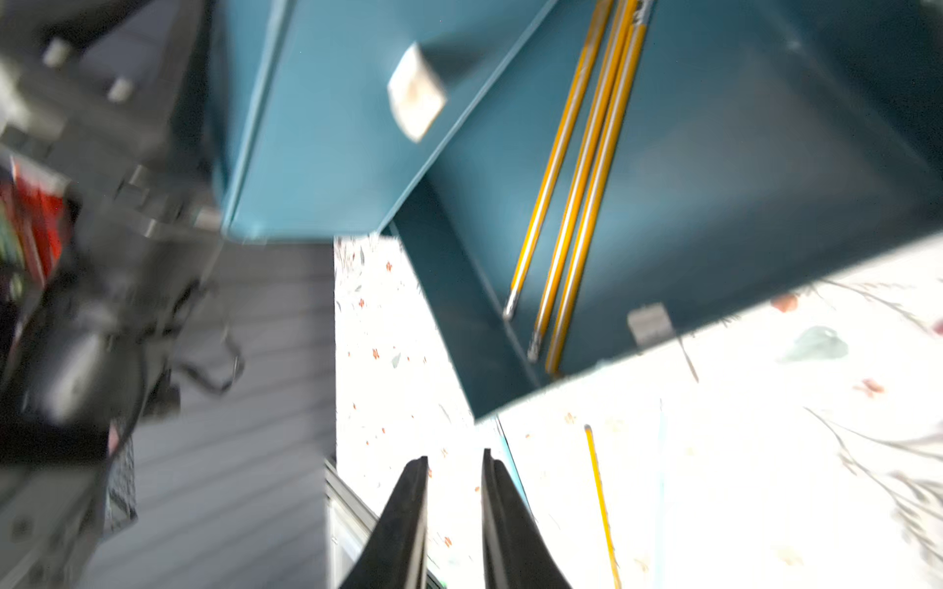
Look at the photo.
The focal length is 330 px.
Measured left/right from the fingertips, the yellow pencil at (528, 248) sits 4 centimeters to the right.
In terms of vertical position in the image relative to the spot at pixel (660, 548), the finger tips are further up.
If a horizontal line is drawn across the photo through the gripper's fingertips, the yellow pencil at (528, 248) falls above it.
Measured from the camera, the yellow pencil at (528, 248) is 21 centimeters away.
